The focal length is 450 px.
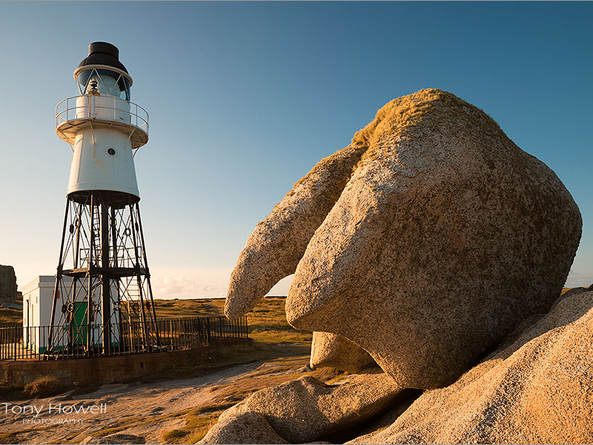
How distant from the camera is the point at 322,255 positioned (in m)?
6.57

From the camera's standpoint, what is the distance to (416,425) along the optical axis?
6.08 meters

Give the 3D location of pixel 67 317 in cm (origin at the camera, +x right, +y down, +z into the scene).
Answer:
(-951, 396, 1875)

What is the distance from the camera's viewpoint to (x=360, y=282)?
657 cm

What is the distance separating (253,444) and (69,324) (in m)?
14.4

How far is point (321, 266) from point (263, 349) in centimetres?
1817

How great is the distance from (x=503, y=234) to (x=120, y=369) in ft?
47.8

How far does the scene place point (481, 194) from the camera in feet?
23.9

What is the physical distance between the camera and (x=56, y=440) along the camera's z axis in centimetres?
1034

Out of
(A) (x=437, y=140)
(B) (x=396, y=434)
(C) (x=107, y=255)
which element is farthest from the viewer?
(C) (x=107, y=255)

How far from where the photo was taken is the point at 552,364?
17.0 feet

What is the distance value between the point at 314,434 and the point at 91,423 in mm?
6943

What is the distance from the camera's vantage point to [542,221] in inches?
310

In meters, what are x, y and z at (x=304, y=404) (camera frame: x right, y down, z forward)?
(0.14, 3.25, 8.09)

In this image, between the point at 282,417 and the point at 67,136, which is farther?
the point at 67,136

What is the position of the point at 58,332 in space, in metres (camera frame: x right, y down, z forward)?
(-9.42, 4.36, 17.83)

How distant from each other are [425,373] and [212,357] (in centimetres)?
1459

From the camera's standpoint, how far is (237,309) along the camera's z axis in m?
8.06

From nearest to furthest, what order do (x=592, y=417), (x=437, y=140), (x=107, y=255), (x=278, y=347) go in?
(x=592, y=417) < (x=437, y=140) < (x=107, y=255) < (x=278, y=347)

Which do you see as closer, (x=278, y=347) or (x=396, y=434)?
(x=396, y=434)

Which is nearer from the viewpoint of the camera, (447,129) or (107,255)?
(447,129)

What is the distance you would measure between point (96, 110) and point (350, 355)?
599 inches

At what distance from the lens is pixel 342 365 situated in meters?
9.48
